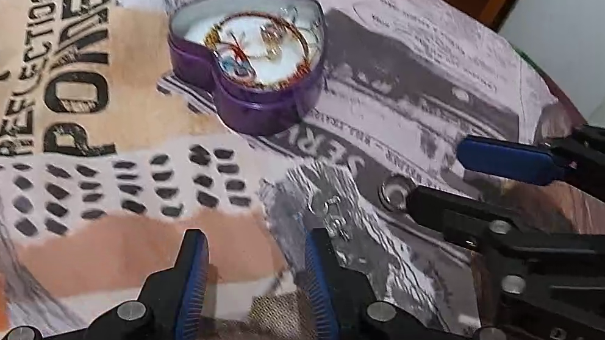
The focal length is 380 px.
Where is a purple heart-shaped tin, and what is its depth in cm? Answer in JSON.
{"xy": [257, 114], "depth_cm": 20.0}
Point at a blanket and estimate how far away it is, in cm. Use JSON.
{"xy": [44, 119], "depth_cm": 18.7}
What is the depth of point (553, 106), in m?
0.26
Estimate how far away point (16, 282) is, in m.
0.11
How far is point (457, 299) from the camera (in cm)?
14.9
